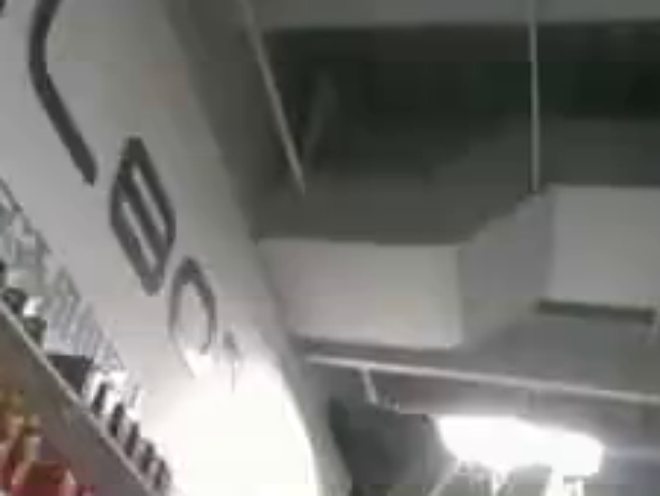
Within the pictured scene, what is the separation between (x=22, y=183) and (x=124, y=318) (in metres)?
0.942

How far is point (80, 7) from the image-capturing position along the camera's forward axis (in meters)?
3.001

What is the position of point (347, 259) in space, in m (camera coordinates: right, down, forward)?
(0.067, 0.057, 5.178)

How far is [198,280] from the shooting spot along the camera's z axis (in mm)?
4294

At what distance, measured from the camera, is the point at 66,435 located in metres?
2.452

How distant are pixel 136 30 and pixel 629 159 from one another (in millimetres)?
2679

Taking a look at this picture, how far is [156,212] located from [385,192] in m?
1.732

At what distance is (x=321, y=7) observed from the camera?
4.200 metres

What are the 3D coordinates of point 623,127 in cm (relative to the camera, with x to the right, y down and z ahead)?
(139.1, -59.8, 517.4)

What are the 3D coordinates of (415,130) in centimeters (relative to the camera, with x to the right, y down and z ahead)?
(42.6, -63.2, 541.6)

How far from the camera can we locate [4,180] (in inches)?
103.98

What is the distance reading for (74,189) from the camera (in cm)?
308.7

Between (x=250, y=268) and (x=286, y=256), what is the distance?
0.277 m

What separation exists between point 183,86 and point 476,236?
1.740 metres

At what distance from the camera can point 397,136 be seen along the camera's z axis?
542.1 centimetres

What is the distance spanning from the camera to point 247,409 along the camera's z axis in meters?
5.223

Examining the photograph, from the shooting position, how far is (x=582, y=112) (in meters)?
5.253
